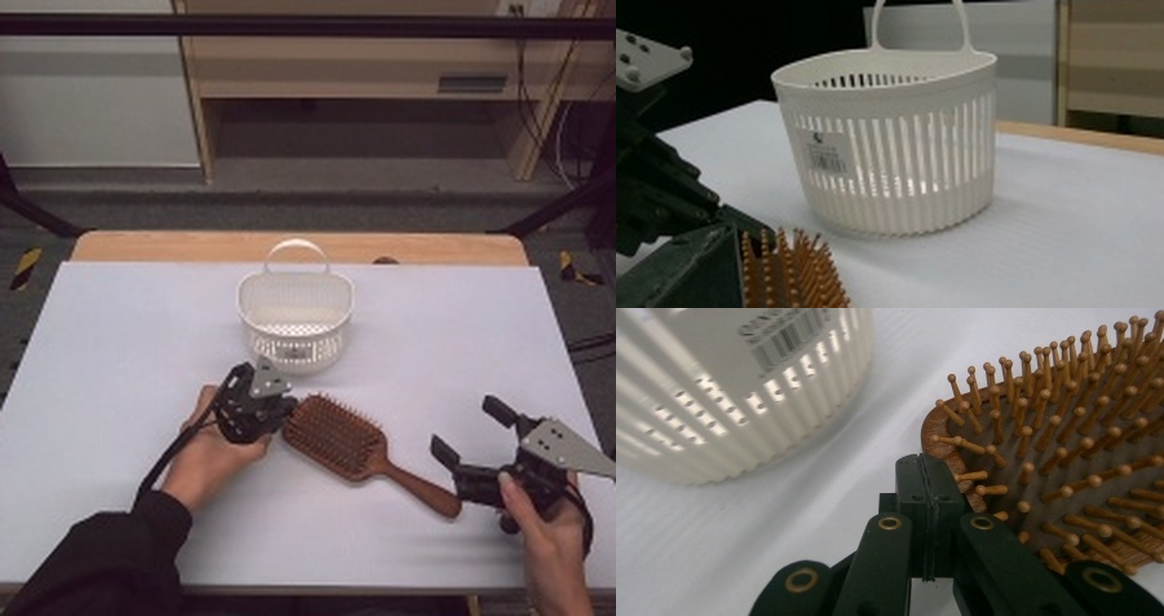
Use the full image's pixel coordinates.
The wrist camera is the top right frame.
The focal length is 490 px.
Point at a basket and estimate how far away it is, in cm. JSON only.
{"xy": [893, 154], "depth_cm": 29.6}
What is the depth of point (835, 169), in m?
0.31
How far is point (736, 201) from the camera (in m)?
0.40
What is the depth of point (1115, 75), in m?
1.40
